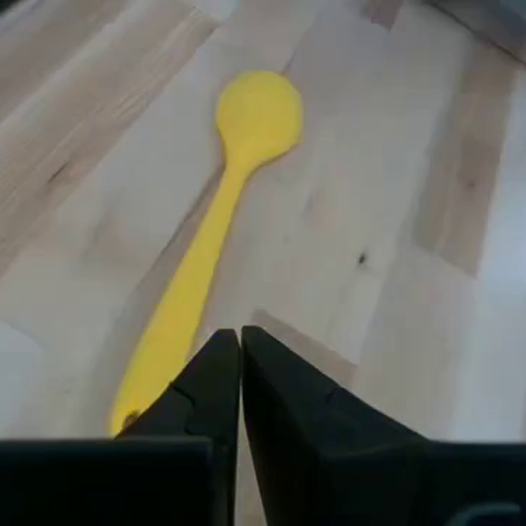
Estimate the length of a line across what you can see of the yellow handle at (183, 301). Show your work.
Real size ≈ 1.5 cm
Edges: (163, 292), (200, 310)
Apparent size = √((200 - 163)² + (310 - 292)²) = 41 px
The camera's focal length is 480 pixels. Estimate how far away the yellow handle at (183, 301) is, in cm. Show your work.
Depth = focal length × real size / apparent size = 480 × 1.5 / 41 = 17.6 cm
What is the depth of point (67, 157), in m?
0.200
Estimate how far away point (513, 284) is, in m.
0.230
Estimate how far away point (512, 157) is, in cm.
27.5
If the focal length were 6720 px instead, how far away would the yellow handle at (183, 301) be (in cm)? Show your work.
Depth = focal length × real size / apparent size = 6720 × 1.5 / 41 = 245.9 cm
